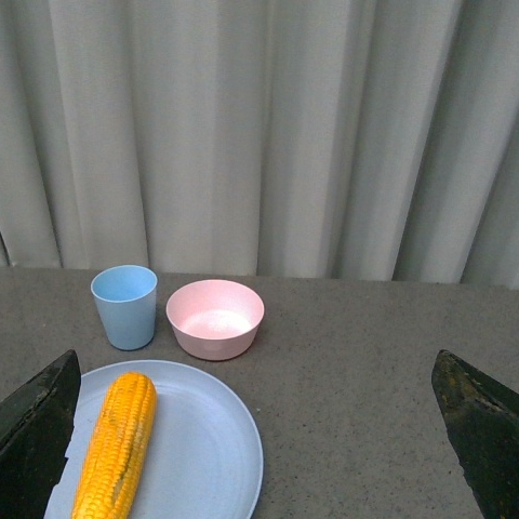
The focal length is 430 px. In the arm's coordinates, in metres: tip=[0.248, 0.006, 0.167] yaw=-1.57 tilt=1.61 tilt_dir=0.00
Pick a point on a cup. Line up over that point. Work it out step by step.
Cup: at (124, 306)
Going straight down, the gripper lands: below the image
Offset right in the image ≈ -0.112 m
Offset up in the image ≈ 0.330 m
Image right, in the arm's axes = (cos(yaw), sin(yaw)) = (cos(-1.57), sin(-1.57)) = (0.001, -1.000)
Image up, in the arm's axes = (-sin(yaw), cos(yaw)) = (1.000, 0.001)
Move = offset right × image right + offset up × image up = -0.112 × (0.001, -1.000) + 0.330 × (1.000, 0.001) = (0.330, 0.112) m
New position = tip + move = (0.248, 0.006) + (0.330, 0.112) = (0.578, 0.118) m
Distance to move = √(0.330² + 0.112²) = 0.348 m
Already lined up (within 0.02 m)? 0.348 ≥ 0.02, so no
